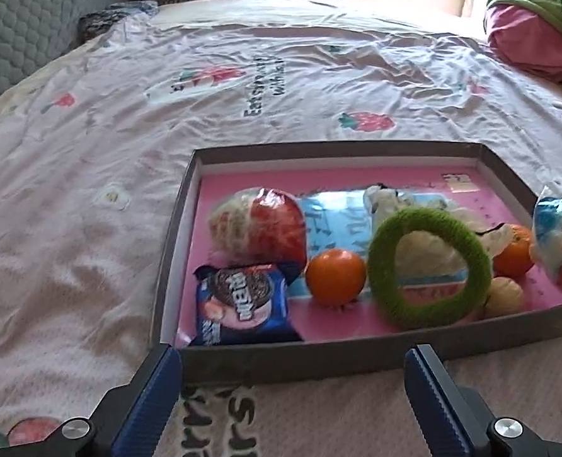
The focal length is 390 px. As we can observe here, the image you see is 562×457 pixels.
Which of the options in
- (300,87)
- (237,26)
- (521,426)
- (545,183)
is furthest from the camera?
(237,26)

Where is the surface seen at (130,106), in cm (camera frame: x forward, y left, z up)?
(49.7, 21.1, 17.1)

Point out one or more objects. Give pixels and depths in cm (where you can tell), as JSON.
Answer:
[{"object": "shallow grey box tray", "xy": [353, 363], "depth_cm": 20.1}, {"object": "blue cookie pack", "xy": [243, 304], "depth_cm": 21.9}, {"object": "green fuzzy ring", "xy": [428, 266]}, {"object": "orange", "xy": [334, 277], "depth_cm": 23.4}]

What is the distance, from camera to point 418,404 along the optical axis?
97 mm

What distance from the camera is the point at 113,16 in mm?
1077

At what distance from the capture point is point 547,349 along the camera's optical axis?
208 mm

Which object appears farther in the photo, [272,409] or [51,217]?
[51,217]

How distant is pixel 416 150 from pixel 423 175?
0.090 feet

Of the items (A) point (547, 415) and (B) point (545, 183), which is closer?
(A) point (547, 415)

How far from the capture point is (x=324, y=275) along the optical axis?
0.235 metres

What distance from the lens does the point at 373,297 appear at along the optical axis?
232 mm

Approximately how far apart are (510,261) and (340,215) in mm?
143

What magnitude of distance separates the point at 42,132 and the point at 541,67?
104.1cm

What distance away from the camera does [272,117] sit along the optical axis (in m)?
0.478

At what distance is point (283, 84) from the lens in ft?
1.831

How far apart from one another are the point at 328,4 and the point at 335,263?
1414 mm

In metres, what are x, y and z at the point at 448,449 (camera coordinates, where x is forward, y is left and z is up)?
(0.074, -0.039, -0.051)

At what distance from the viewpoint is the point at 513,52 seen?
0.780 meters
